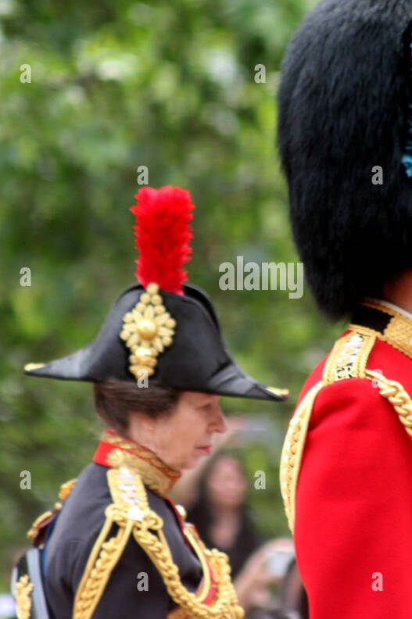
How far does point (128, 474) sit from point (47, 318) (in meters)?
6.79

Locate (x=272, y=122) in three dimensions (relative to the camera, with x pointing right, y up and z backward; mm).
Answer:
(326, 917, -12990)

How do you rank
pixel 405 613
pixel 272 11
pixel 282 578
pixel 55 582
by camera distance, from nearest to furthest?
pixel 405 613 < pixel 55 582 < pixel 282 578 < pixel 272 11

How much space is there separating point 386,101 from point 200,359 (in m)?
1.47

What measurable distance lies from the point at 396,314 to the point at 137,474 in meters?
1.29

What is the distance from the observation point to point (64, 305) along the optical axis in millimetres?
12556

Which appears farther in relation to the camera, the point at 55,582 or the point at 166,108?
the point at 166,108

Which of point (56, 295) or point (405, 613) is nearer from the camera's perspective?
point (405, 613)

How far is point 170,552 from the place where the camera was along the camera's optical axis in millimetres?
5893

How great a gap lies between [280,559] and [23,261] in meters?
3.93

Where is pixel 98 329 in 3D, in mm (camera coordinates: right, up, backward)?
(-533, -98, -13107)

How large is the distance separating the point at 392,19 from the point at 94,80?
325 inches

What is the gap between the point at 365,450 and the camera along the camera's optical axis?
14.5 feet

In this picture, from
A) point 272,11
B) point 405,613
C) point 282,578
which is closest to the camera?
point 405,613

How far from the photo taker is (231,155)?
1305 cm

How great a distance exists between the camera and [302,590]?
329 inches

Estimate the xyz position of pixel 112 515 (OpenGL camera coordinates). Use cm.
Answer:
(-20, -45, -575)

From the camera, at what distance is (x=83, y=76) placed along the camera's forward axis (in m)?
12.9

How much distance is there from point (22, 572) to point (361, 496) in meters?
1.96

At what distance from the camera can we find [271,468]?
14.0 meters

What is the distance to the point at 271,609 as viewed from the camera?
825 cm

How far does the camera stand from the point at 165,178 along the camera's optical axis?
1254cm
